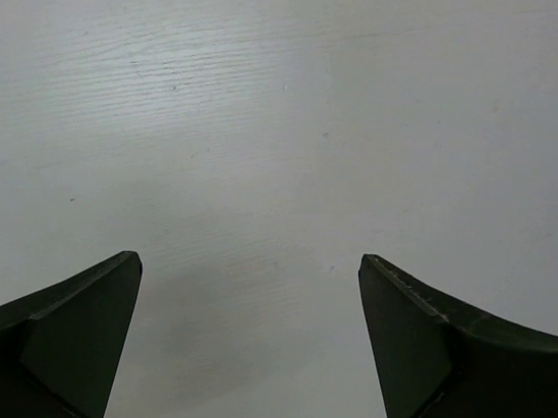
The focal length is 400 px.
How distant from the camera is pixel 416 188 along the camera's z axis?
37.6cm

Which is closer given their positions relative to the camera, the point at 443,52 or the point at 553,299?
the point at 443,52

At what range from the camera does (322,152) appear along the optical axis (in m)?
0.347

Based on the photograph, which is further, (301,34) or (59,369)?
(301,34)

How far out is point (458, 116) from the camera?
38.2cm

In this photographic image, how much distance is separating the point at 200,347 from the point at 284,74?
0.238 metres

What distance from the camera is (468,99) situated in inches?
15.12

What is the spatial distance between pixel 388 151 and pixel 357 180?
4.0 centimetres

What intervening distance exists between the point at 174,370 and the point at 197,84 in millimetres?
234

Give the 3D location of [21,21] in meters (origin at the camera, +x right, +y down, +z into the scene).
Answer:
(-0.181, -0.132, 0.274)

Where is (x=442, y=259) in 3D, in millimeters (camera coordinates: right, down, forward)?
(158, 50, 392)

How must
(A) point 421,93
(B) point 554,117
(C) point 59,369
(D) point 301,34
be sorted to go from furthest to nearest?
1. (B) point 554,117
2. (A) point 421,93
3. (D) point 301,34
4. (C) point 59,369

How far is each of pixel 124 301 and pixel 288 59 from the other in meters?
0.259

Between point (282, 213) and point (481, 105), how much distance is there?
0.220 metres

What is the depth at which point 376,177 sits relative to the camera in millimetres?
363

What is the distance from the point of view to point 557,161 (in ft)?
1.380

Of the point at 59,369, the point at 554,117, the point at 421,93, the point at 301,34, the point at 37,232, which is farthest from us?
the point at 554,117

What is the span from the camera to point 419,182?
1.234ft

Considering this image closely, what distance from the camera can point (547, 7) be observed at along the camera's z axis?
401 millimetres

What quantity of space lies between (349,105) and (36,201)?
263mm

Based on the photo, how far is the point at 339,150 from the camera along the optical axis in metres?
0.351

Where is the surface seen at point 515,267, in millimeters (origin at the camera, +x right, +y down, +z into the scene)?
(244, 61, 419)
